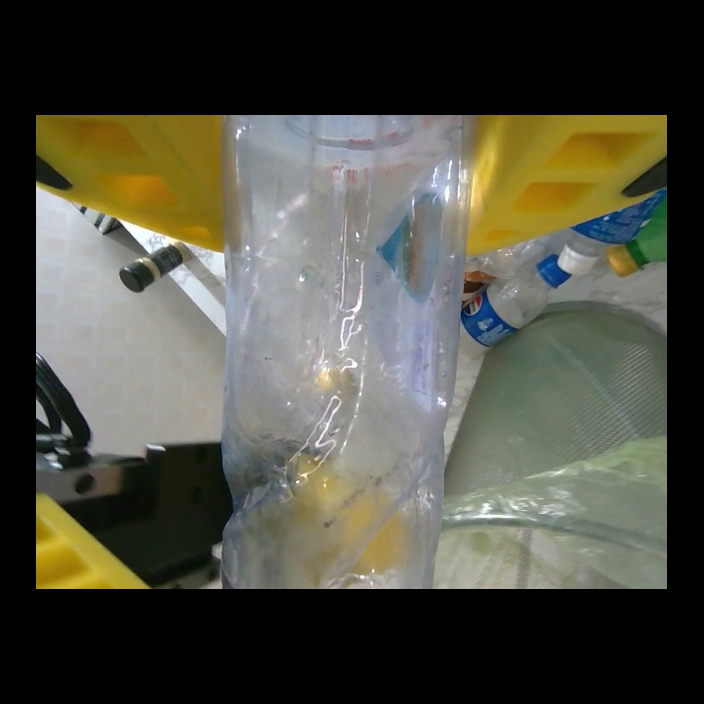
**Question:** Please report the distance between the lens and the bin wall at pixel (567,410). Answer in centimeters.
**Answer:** 30 cm

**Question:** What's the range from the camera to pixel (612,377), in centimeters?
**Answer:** 32 cm

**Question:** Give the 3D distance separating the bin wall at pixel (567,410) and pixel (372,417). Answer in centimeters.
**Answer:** 29 cm

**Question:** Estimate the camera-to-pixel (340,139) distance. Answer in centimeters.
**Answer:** 6 cm

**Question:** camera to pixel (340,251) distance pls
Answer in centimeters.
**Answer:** 7 cm

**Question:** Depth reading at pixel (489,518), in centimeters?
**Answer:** 25 cm

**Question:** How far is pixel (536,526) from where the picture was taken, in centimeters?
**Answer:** 23 cm

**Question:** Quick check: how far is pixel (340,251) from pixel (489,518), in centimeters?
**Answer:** 24 cm

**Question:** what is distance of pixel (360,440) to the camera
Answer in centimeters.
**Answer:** 7 cm

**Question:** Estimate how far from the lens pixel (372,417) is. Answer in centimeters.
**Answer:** 7 cm

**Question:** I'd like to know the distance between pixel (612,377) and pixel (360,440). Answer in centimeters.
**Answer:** 33 cm

